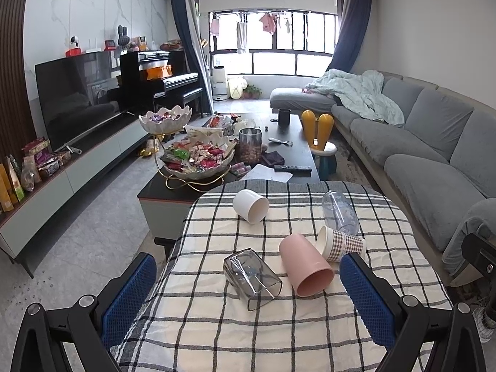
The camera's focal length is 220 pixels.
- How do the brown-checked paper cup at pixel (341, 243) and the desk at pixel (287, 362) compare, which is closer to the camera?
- The desk
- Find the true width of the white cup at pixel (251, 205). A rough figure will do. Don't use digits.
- Nine centimetres
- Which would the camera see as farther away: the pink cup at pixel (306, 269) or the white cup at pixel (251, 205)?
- The white cup
